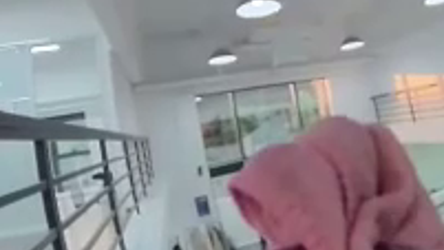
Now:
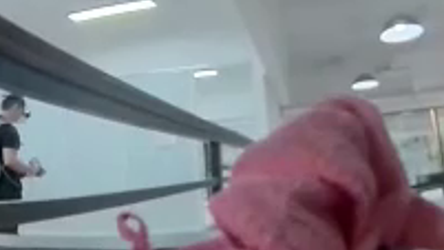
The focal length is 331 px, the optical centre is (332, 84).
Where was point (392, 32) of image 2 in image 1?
[249, 6]
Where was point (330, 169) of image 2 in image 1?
moved
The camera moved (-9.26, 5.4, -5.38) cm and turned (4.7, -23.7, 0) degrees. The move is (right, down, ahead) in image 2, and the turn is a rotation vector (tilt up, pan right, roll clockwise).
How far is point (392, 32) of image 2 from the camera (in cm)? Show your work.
Match in image 1: (249, 6)
Lens distortion: small
Without the rotation = (249, 6) rotated by (-4.7, 23.7, 0) degrees = (388, 36)
Parallax in x = 388 - 392 = -4 px, too small to triangulate
Depth by eye: about 365.7 cm
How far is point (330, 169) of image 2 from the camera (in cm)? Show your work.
Match in image 1: it moved, so can't triangulate
Depth by eye: about 10.4 cm
